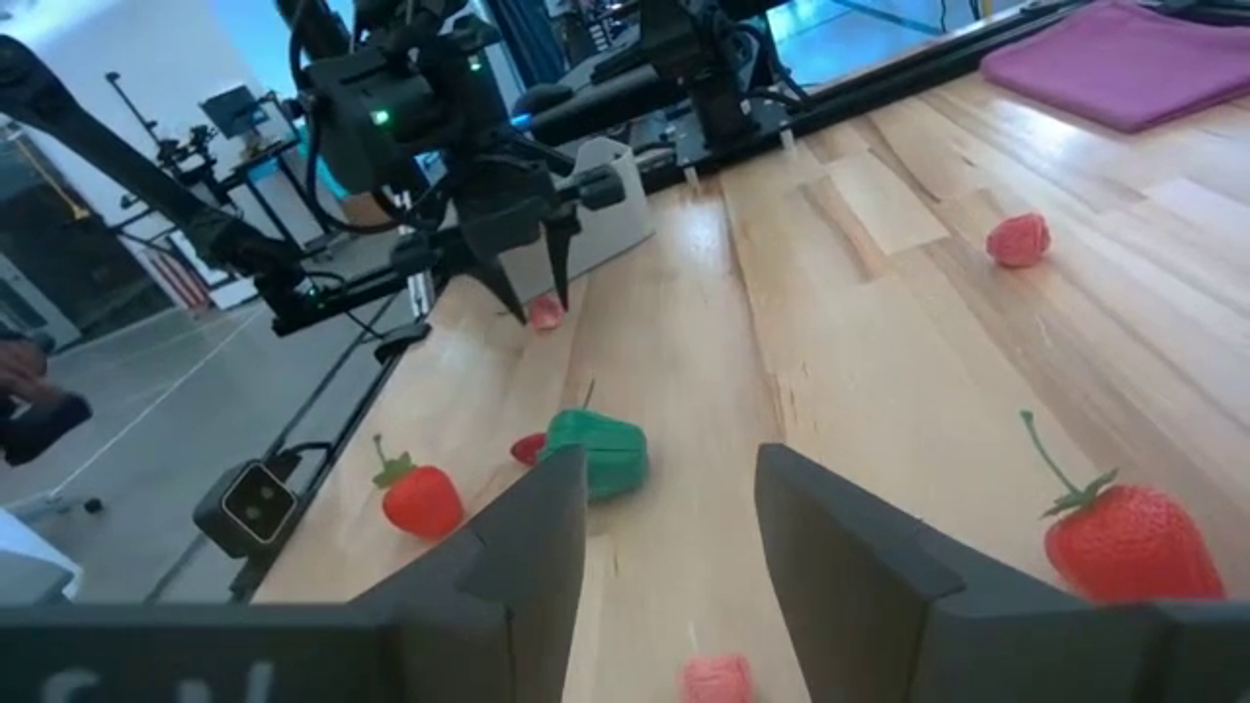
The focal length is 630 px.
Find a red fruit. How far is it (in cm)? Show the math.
Pixel: (422, 508)
Edges: (395, 525), (453, 486)
Span in pixels = √((453 − 395)² + (525 − 486)²) = 70 px
Physical span ≈ 3.7 cm
Distance = focal length × physical span ÷ span in pixels = 630 × 3.7 ÷ 70 = 33.3 cm
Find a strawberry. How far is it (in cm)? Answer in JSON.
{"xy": [1125, 547], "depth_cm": 17.8}
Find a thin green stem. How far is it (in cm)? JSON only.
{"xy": [1026, 413], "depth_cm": 27.1}
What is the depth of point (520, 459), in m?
0.379
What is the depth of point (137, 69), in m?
4.334
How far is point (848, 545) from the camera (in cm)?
7.2
